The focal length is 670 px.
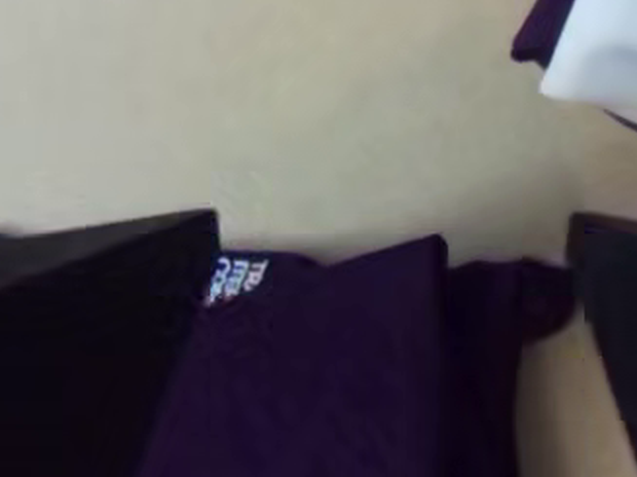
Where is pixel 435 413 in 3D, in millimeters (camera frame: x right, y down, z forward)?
(30, 49, 177)

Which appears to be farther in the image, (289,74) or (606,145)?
(289,74)

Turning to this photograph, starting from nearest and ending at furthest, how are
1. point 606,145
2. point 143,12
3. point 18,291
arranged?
1. point 18,291
2. point 606,145
3. point 143,12

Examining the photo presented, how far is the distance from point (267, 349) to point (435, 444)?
61mm

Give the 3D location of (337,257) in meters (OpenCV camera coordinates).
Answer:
(0.007, 0.008, 0.263)

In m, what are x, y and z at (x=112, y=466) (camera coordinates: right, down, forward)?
(-0.029, 0.033, 0.087)

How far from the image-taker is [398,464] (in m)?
0.179

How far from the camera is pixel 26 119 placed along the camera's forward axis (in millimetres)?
341

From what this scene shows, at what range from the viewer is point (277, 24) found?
28.0 cm

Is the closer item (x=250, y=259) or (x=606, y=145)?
(x=606, y=145)

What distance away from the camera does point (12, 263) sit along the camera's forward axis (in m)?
0.071

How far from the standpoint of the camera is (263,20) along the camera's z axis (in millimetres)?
283

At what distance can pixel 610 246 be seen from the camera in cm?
9.5

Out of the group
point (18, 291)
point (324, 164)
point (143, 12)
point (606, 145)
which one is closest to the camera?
point (18, 291)

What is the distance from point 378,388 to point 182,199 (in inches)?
5.72

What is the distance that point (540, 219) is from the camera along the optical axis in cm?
23.2

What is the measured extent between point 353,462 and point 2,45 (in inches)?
12.20

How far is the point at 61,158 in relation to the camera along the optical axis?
327mm

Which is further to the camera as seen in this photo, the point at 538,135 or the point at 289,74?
the point at 289,74

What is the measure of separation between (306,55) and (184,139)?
6.8cm

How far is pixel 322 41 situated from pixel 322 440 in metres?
0.162

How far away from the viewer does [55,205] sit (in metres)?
0.326

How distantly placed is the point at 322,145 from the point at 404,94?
39 millimetres
